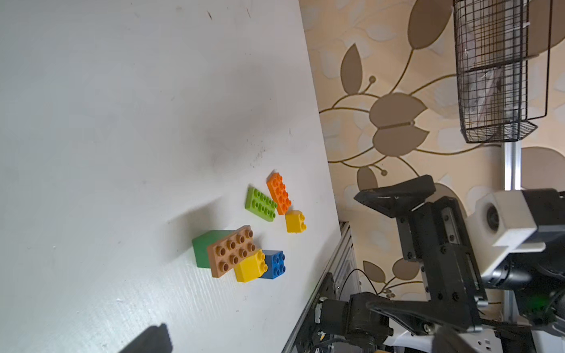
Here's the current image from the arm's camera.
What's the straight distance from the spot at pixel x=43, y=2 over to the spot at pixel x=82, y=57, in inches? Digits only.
1.5

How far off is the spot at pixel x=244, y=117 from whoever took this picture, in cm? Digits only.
41.1

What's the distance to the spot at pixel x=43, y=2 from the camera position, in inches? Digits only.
8.5

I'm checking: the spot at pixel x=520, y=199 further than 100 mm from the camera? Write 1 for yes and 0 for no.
1

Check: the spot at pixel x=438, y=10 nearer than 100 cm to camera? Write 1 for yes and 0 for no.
1

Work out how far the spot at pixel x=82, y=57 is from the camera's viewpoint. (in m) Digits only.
0.233

